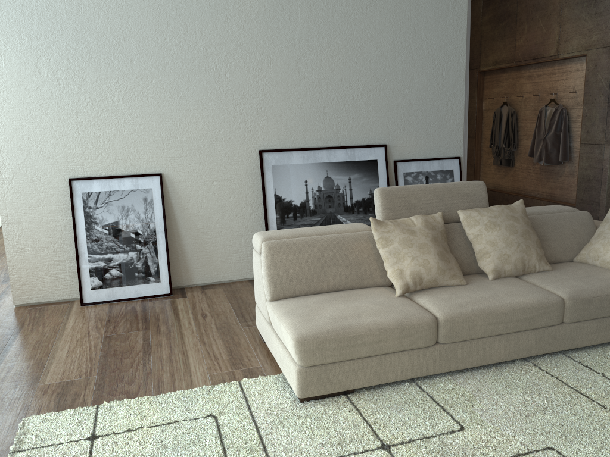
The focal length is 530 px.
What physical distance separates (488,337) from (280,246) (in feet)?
4.08

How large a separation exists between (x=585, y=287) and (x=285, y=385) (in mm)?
1814

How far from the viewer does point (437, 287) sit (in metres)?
3.09

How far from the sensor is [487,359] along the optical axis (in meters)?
2.84

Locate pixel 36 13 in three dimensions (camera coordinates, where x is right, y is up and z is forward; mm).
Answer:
(-1949, 1564, 3836)

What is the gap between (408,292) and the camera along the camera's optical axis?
9.87 ft

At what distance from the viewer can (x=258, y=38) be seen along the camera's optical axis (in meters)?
4.33

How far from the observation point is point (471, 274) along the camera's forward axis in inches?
132

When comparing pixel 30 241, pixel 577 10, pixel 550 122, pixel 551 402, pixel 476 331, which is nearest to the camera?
pixel 551 402

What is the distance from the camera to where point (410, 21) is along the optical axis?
184 inches

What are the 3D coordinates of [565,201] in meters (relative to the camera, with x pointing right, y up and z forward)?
(3.15, 0.33, 6.39)

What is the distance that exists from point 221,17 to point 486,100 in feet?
15.6

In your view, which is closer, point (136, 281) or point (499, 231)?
point (499, 231)

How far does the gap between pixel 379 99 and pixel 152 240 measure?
7.61 feet

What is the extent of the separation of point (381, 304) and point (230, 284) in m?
2.03

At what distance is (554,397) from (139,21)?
376 centimetres

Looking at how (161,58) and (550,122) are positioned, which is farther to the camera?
(550,122)

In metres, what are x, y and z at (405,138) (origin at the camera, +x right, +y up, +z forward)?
(0.93, 0.83, 4.87)

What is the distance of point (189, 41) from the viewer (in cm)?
418

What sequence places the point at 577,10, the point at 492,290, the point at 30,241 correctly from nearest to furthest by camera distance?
the point at 492,290 → the point at 30,241 → the point at 577,10

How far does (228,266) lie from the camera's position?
461 cm

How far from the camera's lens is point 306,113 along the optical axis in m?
4.56

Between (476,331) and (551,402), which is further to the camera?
(476,331)
